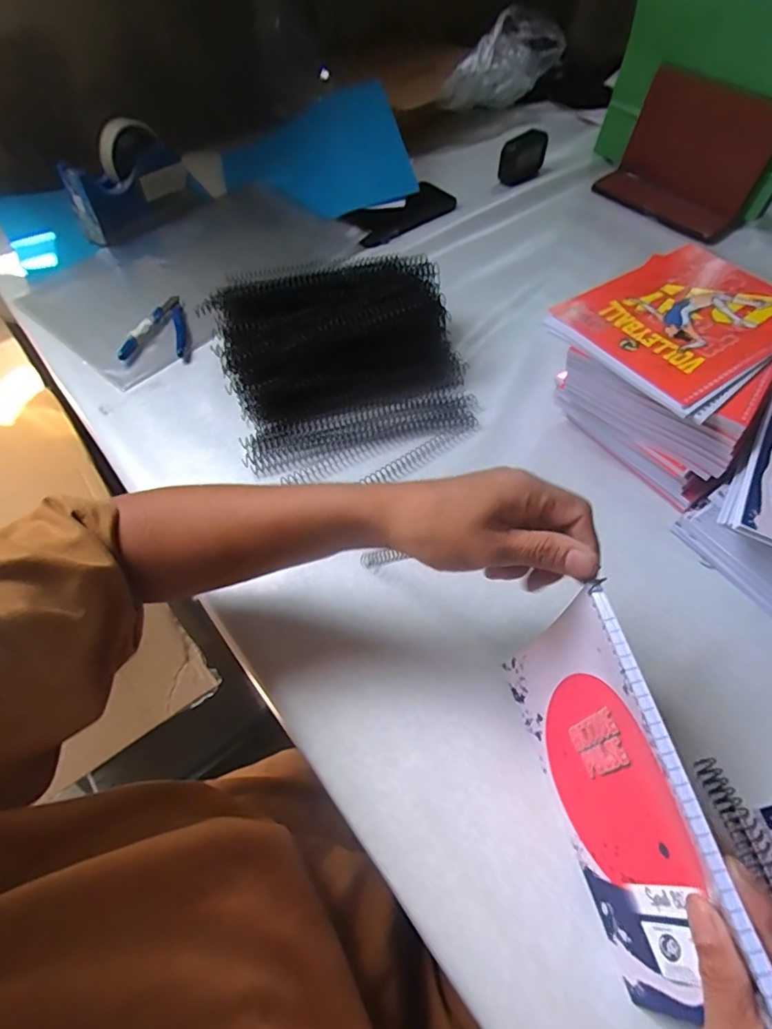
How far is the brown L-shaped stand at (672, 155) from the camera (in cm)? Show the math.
Edges: (724, 84), (658, 222)
Physical size across the line of sight ≈ 20.7 cm
Apparent size = sqrt((724 - 658)^2 + (222 - 84)^2) = 153 px
Focal length ≈ 500 px
Distance = focal length * physical size / apparent size = 500 * 20.7 / 153 = 67.6 cm
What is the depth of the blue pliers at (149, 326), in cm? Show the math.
Edges: (117, 351), (190, 351)
Physical size across the line of sight ≈ 8.6 cm
Apparent size = 190 - 117 = 73 px
Distance = focal length * physical size / apparent size = 500 * 8.6 / 73 = 58.9 cm
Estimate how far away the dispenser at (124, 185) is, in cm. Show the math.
Edges: (72, 209), (180, 155)
Physical size across the line of sight ≈ 16.3 cm
Apparent size = sqrt((180 - 72)^2 + (209 - 155)^2) = 121 px
Distance = focal length * physical size / apparent size = 500 * 16.3 / 121 = 67.4 cm
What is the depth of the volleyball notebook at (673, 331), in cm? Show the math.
Edges: (547, 323), (771, 284)
Physical size across the line of sight ≈ 20.0 cm
Apparent size = sqrt((771 - 547)^2 + (323 - 284)^2) = 227 px
Distance = focal length * physical size / apparent size = 500 * 20.0 / 227 = 44.1 cm
